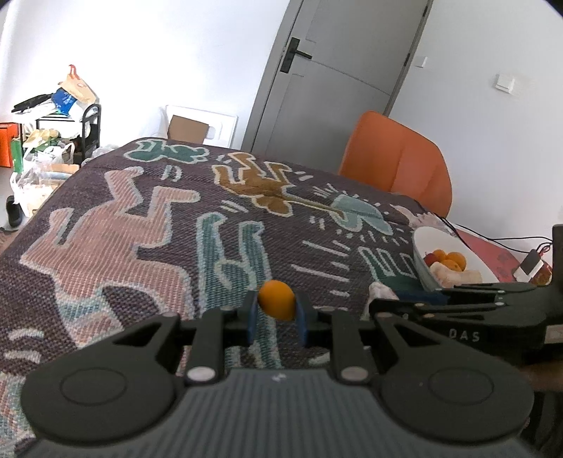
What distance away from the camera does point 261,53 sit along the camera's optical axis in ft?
4.20

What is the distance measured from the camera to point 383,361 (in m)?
0.08

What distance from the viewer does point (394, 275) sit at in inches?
11.52

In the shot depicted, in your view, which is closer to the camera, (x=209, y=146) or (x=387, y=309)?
(x=387, y=309)

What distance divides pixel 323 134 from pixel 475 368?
5.779ft

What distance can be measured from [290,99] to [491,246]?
136.5 centimetres

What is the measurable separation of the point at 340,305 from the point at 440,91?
4.959 ft

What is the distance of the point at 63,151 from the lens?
3.337ft

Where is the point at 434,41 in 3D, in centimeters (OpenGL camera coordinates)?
(99.5, 122.7, -108.6)

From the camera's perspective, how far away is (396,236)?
1.248ft

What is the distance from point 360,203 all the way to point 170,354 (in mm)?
392

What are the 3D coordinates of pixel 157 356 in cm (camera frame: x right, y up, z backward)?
(-3.5, -3.5, -6.5)

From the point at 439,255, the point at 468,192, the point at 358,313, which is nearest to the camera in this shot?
the point at 358,313

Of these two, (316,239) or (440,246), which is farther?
(440,246)

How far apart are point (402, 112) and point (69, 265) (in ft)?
5.93

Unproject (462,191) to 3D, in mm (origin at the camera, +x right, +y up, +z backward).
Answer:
(851, 201, -978)

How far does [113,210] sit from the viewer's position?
0.759 feet

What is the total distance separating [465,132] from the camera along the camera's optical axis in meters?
0.96

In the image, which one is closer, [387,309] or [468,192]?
[387,309]

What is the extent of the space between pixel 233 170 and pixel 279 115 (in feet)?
4.38

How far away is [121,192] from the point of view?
10.19 inches

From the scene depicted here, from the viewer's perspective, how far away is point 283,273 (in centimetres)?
23.9

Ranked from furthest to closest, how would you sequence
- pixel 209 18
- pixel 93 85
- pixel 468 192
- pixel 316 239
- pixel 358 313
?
pixel 93 85 > pixel 209 18 > pixel 468 192 > pixel 316 239 > pixel 358 313
